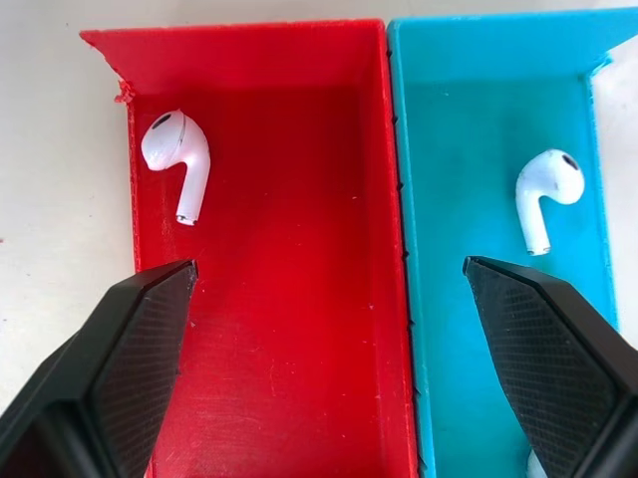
> depth of the spot at pixel [361, 217]
Measure in millimetres. No need to be exact. Answer in a sentence.
From where the picture was taken, the spot at pixel [361, 217] is about 193 millimeters away.
> depth of the spot at pixel [169, 130]
Measure in millimetres. No need to be exact. Answer in a sentence.
From where the picture was taken, the spot at pixel [169, 130] is about 166 millimeters away.
> depth of the spot at pixel [166, 72]
Measure in millimetres. No need to be exact. Answer in a sentence.
From where the picture was taken, the spot at pixel [166, 72] is about 171 millimeters away.
> depth of the spot at pixel [101, 307]
Measure in millimetres. No need to be exact. Answer in a sentence.
From where the picture was taken, the spot at pixel [101, 307] is about 71 millimeters away.
